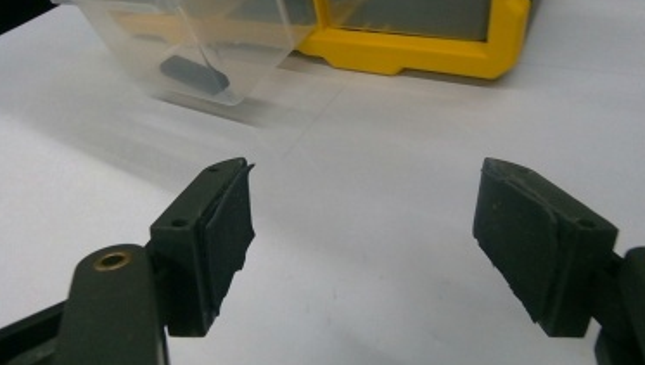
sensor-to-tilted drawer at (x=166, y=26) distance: 21 centimeters.
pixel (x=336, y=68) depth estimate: 29 centimeters.
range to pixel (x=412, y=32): 25 centimeters.
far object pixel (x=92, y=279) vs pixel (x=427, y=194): Pixel (x=427, y=194).
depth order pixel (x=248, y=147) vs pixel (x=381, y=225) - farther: Pixel (x=248, y=147).
